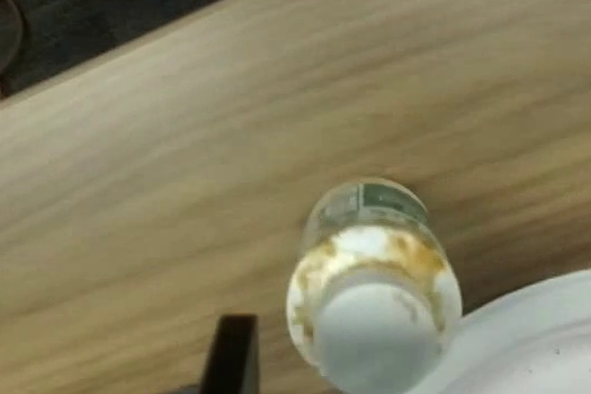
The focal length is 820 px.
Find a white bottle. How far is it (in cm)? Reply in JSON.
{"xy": [373, 292], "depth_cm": 17.0}
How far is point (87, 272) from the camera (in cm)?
27.1
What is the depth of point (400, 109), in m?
0.255
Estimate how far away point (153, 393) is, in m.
0.281
